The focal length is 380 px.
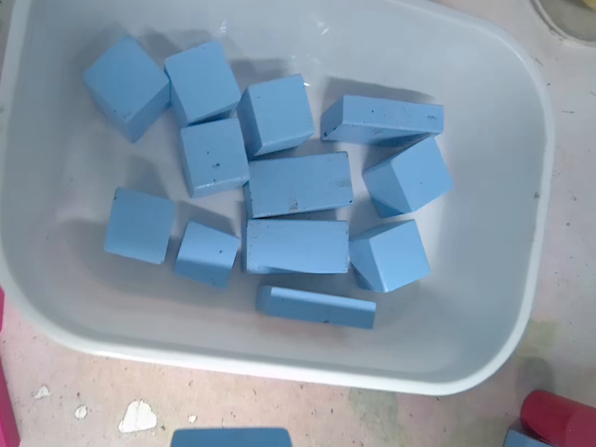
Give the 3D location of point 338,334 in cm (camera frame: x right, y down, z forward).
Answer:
(2.2, 6.3, 22.6)

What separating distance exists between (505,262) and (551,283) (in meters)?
0.102

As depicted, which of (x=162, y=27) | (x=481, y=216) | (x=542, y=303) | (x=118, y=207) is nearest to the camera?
(x=118, y=207)

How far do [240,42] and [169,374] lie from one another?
0.591 ft

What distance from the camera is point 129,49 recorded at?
0.178 m

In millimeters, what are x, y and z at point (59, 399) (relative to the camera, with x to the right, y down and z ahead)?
(-131, 91, 180)

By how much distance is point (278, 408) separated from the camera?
0.222m

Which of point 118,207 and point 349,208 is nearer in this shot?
point 118,207

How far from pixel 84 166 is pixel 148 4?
84mm

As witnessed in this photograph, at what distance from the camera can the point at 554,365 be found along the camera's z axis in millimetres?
294

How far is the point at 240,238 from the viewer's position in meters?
0.216

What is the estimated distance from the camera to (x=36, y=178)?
0.165 meters

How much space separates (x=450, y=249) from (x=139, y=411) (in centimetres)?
21.0

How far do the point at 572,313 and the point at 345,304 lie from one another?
0.631 feet

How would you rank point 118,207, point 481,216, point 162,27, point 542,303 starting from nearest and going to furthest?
point 118,207 → point 162,27 → point 481,216 → point 542,303

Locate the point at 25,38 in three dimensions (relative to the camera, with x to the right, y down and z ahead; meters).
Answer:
(-0.112, -0.071, 0.144)

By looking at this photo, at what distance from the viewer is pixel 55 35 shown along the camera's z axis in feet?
0.530

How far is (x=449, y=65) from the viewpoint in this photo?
0.764ft

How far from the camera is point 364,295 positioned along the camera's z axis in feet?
0.788

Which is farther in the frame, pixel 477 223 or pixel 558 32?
pixel 558 32

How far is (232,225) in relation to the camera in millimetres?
215

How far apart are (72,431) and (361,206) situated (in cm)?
20.8
